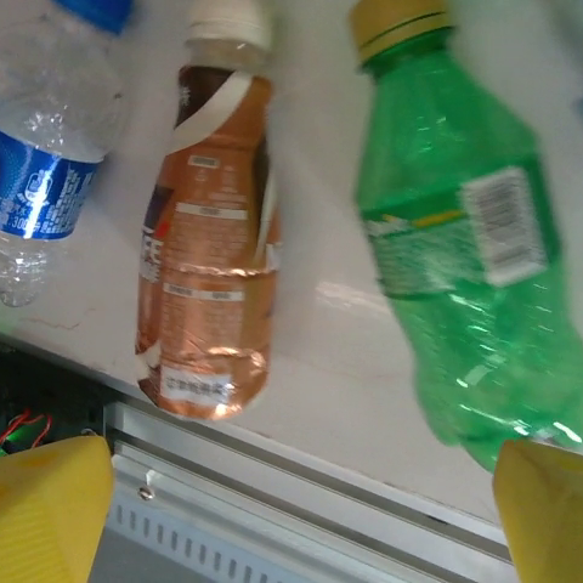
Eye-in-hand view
(1) Swinging the camera to the right, is the green bottle @ 470,255 lost from view later or earlier than the middle of the current shot?
A. earlier B. later
Solution: B
(2) When the green bottle @ 470,255 and the brown bottle @ 209,243 are slid together sideways, which edge of the brown bottle @ 209,243 makes contact, left or right?
A. left B. right
Solution: B
